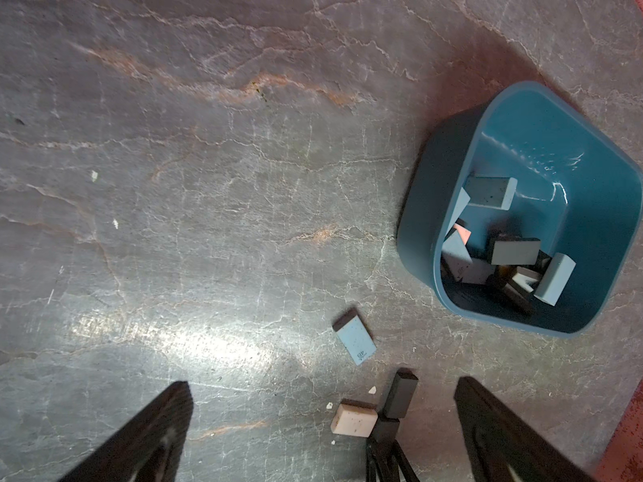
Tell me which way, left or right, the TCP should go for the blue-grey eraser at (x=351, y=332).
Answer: Right!
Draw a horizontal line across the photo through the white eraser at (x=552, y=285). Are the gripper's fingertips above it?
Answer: No.
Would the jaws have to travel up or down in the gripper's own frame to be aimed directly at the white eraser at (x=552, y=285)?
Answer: In the end effector's frame, pointing straight at the white eraser at (x=552, y=285) requires the gripper to move down.
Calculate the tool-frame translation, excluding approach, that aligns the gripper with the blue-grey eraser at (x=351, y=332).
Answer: The sideways and vertical offset from the gripper's axis to the blue-grey eraser at (x=351, y=332) is 2.6 cm right and 9.3 cm down.
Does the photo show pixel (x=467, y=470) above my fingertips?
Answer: No.
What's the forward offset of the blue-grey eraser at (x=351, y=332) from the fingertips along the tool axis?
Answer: Still 12.1 cm.
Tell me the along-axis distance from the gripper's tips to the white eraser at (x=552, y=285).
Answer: Looks like 15.0 cm.
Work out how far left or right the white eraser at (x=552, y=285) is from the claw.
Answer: 22.0 cm right to line up with the white eraser at (x=552, y=285).
